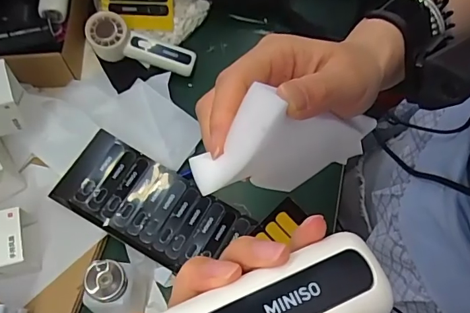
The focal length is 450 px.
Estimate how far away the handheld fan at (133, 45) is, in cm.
67.1
